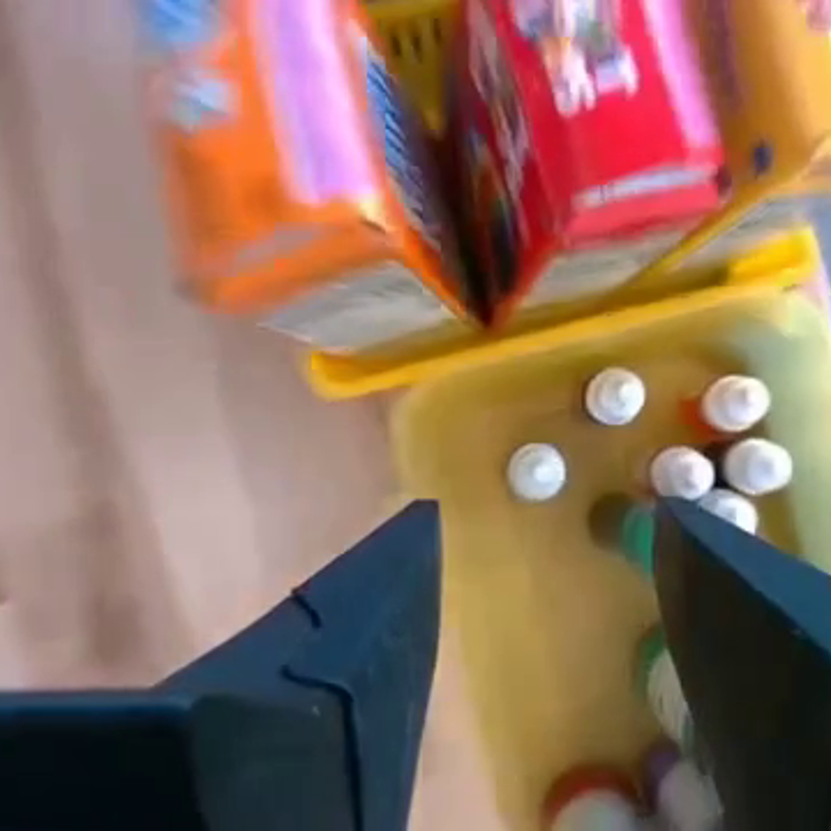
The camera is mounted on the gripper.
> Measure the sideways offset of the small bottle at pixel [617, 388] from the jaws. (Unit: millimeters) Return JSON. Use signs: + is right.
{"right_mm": 28}
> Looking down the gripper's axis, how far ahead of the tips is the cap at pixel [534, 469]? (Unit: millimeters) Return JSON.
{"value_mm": 122}
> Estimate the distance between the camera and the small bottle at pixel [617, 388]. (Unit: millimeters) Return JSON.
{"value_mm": 229}
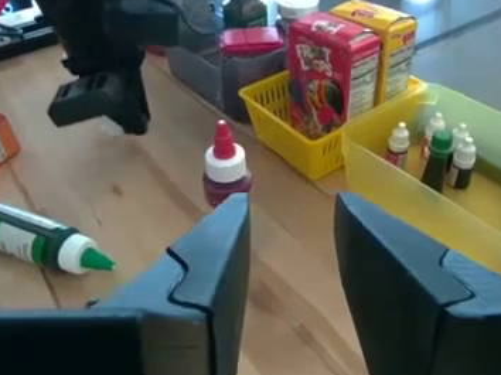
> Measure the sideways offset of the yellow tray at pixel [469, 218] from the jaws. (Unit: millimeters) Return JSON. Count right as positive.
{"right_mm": 126}
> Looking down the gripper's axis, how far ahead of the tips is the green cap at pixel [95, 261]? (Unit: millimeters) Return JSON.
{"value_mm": 186}
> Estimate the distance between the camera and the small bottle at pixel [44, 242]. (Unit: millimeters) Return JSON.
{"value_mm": 336}
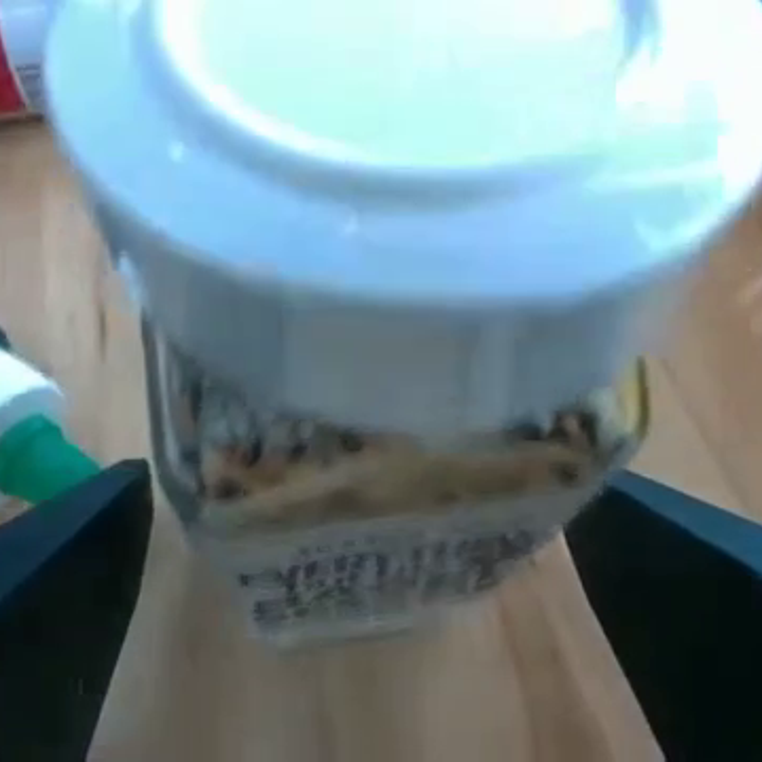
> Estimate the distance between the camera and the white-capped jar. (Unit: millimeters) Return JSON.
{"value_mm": 37}
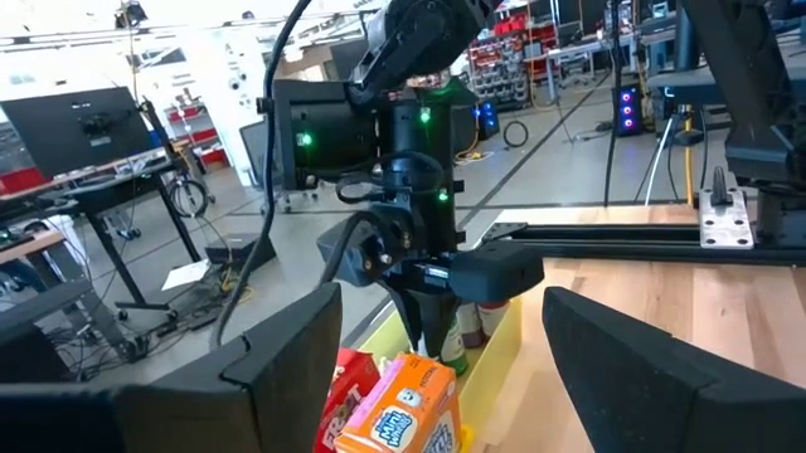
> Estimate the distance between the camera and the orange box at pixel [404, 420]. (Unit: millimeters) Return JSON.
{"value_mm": 225}
